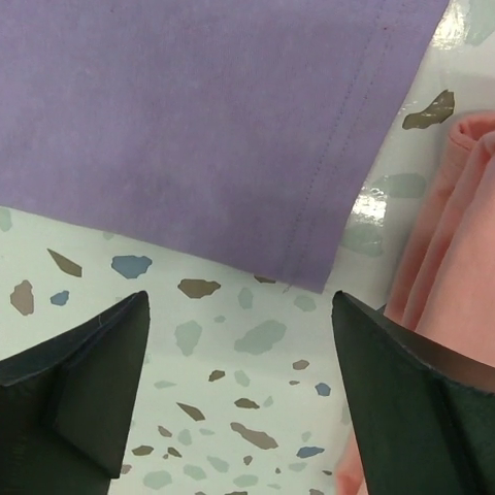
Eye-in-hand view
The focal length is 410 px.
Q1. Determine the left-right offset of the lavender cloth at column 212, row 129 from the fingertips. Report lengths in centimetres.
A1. 1.0 to the left

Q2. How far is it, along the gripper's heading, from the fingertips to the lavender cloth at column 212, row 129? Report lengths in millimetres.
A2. 54

